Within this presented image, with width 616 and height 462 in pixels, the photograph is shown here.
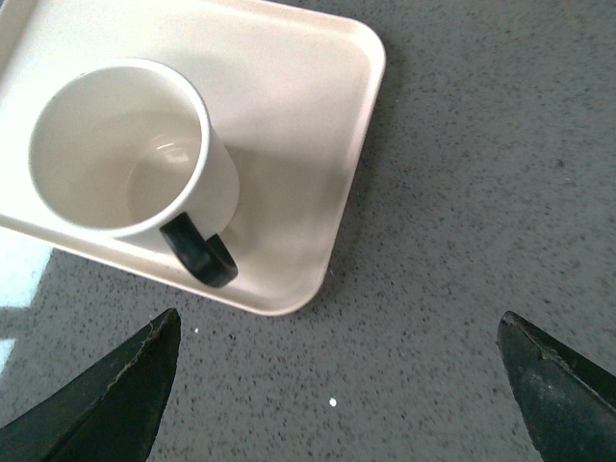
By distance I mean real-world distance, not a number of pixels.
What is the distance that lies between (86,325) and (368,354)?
188 millimetres

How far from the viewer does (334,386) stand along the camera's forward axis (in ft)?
0.79

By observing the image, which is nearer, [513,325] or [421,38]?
[513,325]

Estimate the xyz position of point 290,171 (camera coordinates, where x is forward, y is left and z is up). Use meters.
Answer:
(0.271, 0.013, 0.045)

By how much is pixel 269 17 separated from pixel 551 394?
1.015 feet

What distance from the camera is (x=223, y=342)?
24.9 centimetres

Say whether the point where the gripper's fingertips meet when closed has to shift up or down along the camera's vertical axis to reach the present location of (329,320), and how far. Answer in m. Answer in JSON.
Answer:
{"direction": "down", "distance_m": 0.033}

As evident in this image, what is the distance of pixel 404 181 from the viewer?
0.27m

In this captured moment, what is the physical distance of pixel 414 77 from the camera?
284 mm

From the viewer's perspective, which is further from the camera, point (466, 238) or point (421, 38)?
point (421, 38)

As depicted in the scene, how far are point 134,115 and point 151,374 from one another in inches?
7.85

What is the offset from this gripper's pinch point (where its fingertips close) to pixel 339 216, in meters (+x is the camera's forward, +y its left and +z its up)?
(0.153, -0.013, 0.035)

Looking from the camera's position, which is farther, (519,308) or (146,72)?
(519,308)

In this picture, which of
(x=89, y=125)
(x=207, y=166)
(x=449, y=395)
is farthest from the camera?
(x=449, y=395)

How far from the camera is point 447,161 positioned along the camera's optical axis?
0.27 metres

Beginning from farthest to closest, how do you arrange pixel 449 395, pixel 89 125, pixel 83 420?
pixel 449 395 > pixel 89 125 > pixel 83 420

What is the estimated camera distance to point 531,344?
0.09 metres

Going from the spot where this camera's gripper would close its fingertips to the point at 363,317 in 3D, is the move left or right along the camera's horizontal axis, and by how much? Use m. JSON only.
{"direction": "right", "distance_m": 0.028}

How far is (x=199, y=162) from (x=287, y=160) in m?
0.10

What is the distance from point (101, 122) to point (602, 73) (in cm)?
34.3

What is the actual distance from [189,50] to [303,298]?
0.695 feet

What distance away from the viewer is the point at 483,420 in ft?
0.76

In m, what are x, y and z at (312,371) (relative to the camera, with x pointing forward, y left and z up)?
(0.243, -0.003, -0.086)

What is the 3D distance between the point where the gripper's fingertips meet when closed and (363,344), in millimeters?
155

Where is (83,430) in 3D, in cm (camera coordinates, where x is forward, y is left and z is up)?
(6.2, 3.7, -3.2)

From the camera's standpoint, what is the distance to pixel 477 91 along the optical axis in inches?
10.98

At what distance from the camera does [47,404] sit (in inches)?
2.55
